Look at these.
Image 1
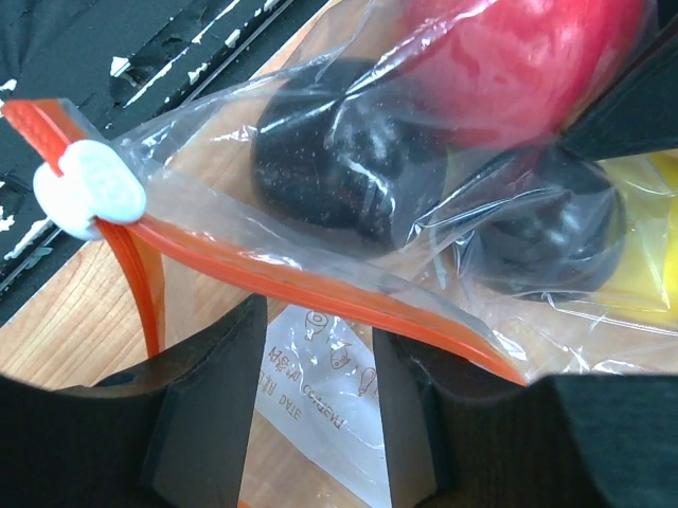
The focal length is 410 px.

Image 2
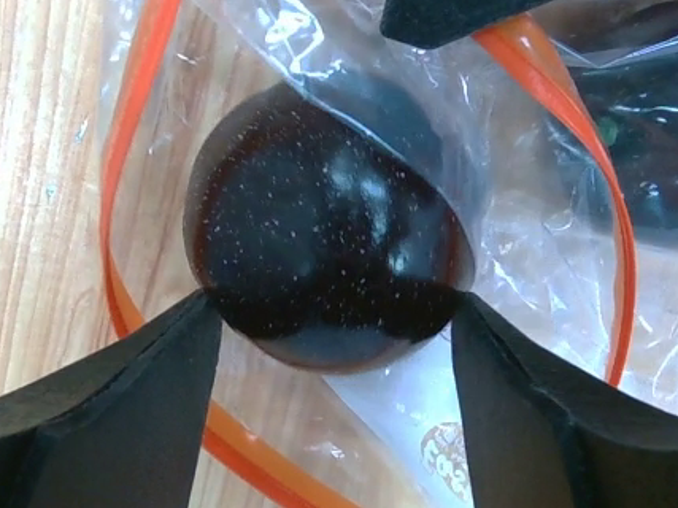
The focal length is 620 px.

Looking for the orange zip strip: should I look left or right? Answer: left
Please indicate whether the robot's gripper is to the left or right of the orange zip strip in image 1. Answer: right
